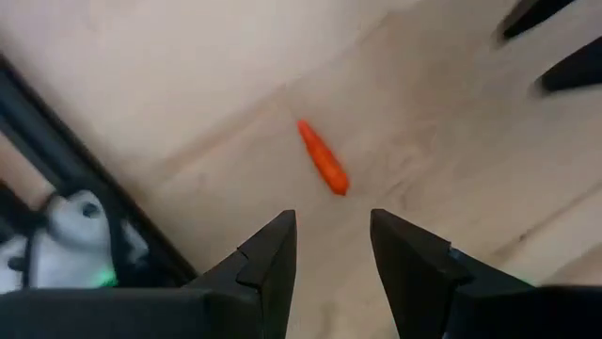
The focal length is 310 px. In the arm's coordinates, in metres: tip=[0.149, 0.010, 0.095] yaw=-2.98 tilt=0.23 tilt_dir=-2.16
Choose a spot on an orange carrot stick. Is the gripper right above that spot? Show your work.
Orange carrot stick: at (324, 160)
Where the gripper would land: (295, 172)
Offset right in the picture ≈ 0.019 m
Offset up in the picture ≈ 0.009 m
Picture right, in the arm's axes = (cos(yaw), sin(yaw)) = (cos(-2.98), sin(-2.98)) = (-0.987, -0.161)
Picture up, in the arm's axes = (-sin(yaw), cos(yaw)) = (0.161, -0.987)
Move = offset right × picture right + offset up × picture up = 0.019 × (-0.987, -0.161) + 0.009 × (0.161, -0.987) = (-0.017, -0.012) m
Target = tip + move = (0.149, 0.010) + (-0.017, -0.012) = (0.132, -0.002) m
Length of the move = √((-0.017)² + (-0.012)²) = 0.021 m
Lined up (within 0.02 m)? 0.021 ≥ 0.02, so no
